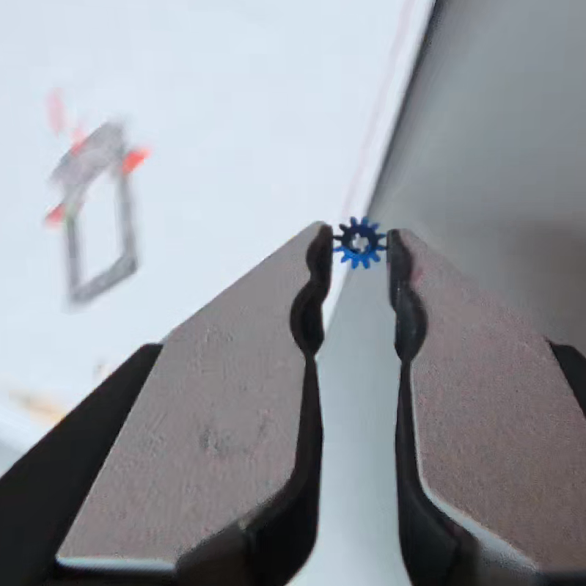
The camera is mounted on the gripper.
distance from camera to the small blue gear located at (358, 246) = 15 centimetres
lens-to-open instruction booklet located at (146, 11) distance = 22 centimetres
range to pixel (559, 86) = 20 centimetres
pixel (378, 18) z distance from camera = 20 centimetres
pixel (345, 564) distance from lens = 21 centimetres
